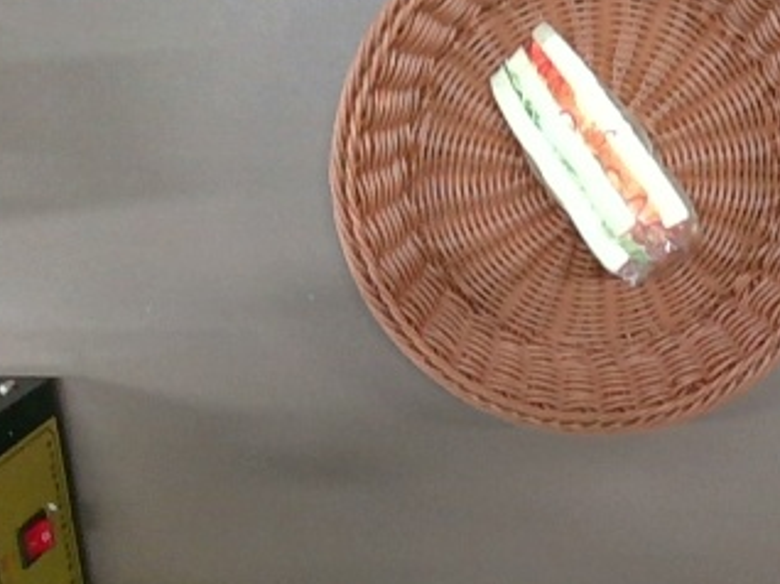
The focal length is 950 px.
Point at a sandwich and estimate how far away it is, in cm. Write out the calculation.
Location: (594, 155)
Edges: (546, 183), (632, 122)
Apparent span = √((632 − 546)² + (183 − 122)²) = 105 px
Actual span ≈ 5.2 cm
Depth = focal length × actual span / apparent span = 950 × 5.2 / 105 = 47.0 cm
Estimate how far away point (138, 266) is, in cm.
58.7
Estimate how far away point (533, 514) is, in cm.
63.7
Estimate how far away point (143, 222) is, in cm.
58.0
